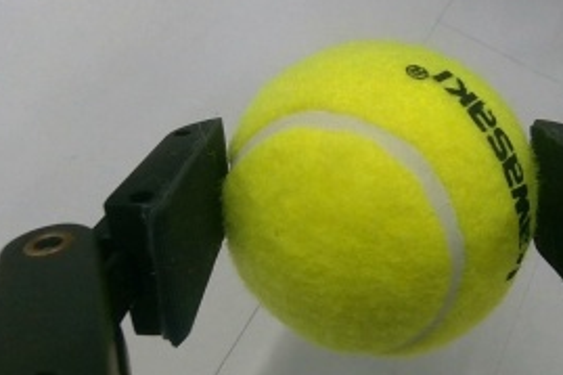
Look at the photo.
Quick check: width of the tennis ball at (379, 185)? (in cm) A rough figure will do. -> Close to 7 cm.
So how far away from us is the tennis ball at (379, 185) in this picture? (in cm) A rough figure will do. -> Close to 8 cm.
